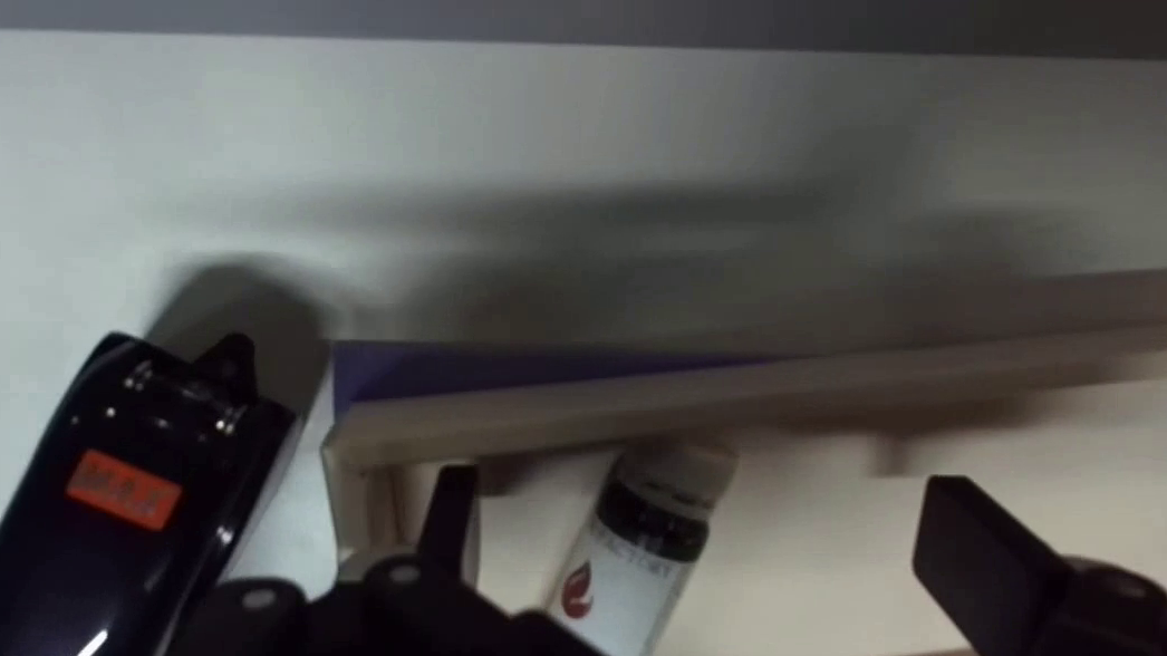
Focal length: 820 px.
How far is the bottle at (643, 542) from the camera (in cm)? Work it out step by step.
Real size ≈ 2.3 cm
Edges: (588, 515), (693, 568)
Size in the image = √((693 − 588)² + (568 − 515)²) = 118 px
Depth = focal length × real size / size in the image = 820 × 2.3 / 118 = 16.0 cm
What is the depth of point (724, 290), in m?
0.174
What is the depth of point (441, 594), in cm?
11.1
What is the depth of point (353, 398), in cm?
17.2
